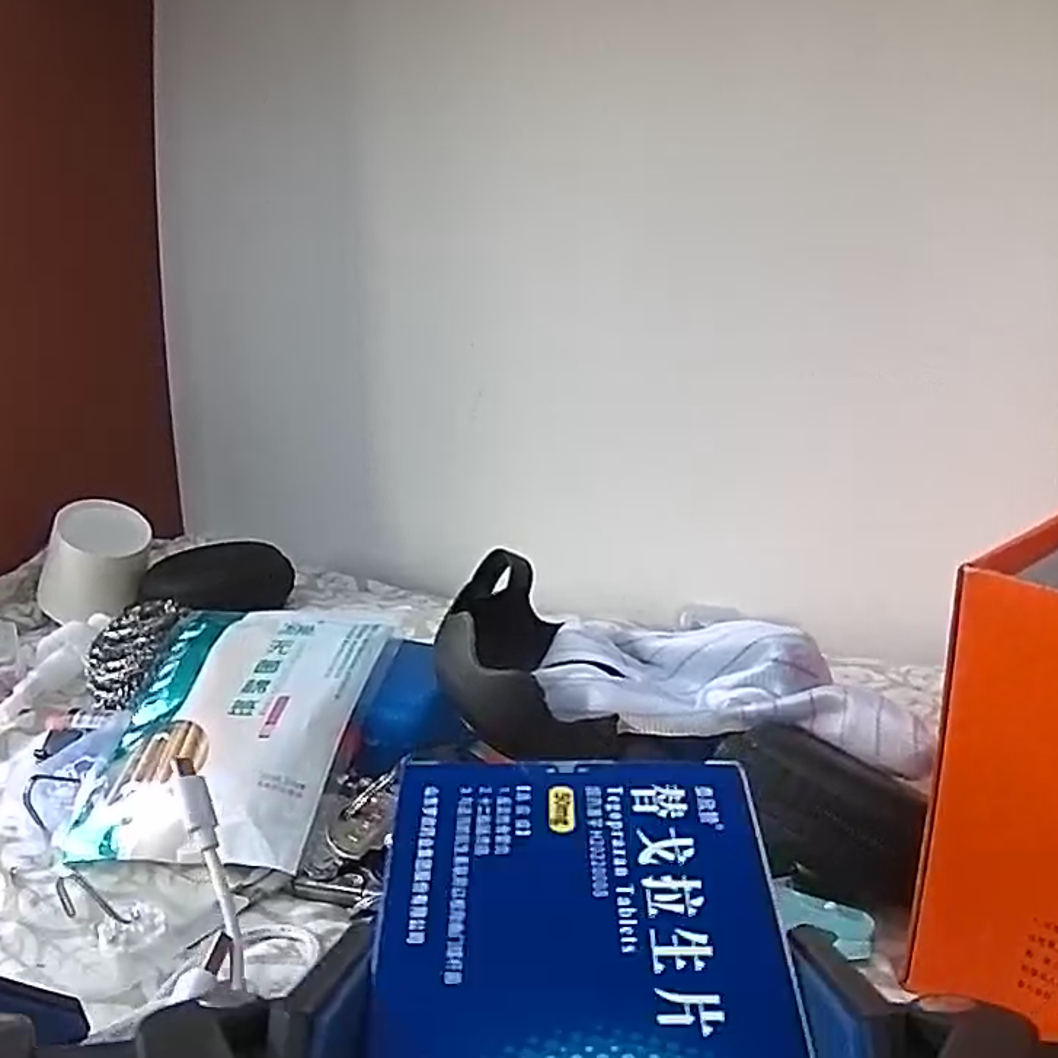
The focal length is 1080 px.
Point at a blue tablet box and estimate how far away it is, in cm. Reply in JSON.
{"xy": [585, 1038], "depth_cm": 10.2}
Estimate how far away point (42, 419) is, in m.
0.495
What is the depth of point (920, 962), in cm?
24.3
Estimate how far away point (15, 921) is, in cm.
27.0
